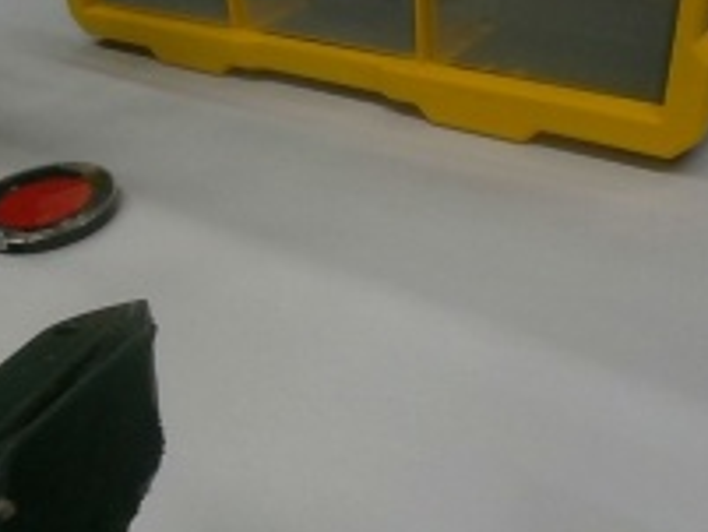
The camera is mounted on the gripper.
Let me know the depth of the disc near <44, 202>. In inches, please. Answer: around 13.1 in
Any idea how far the organizer near <533, 100> is from the disc near <44, 202>? In inches, please. Answer: around 8.4 in
depth from camera for the spot at <318, 491>
In inches, please. Answer: around 8.1 in
How far away from the viewer does the organizer near <533, 100> sit? In inches, please. Answer: around 13.2 in
